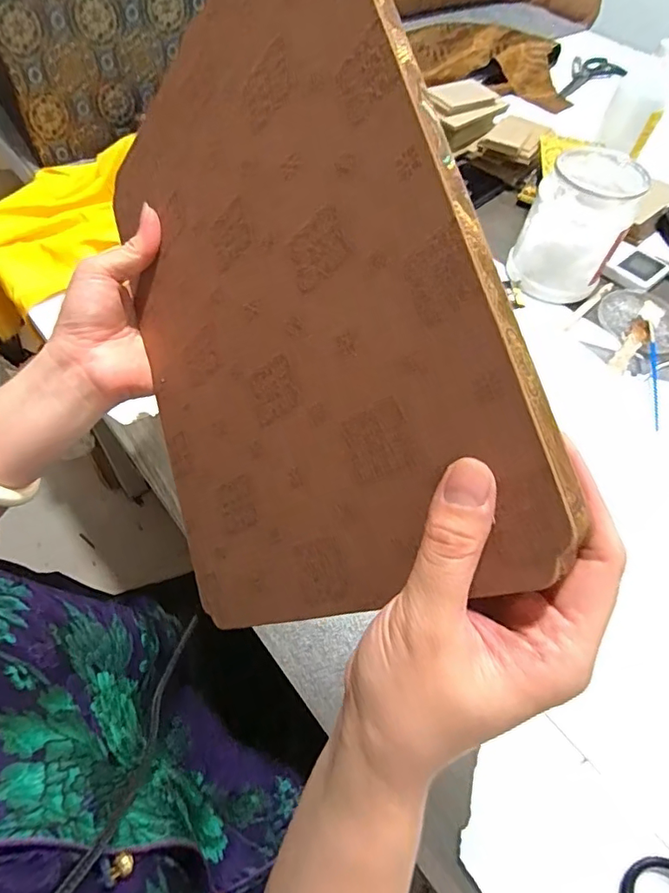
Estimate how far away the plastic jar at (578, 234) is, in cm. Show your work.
Endpoints: (611, 149), (541, 300)
Real size ≈ 20.8 cm
Apparent size = √((611 - 541)² + (300 - 149)²) = 166 px
Focal length ≈ 510 px
Depth = focal length · real size / apparent size = 510 · 20.8 / 166 = 63.9 cm
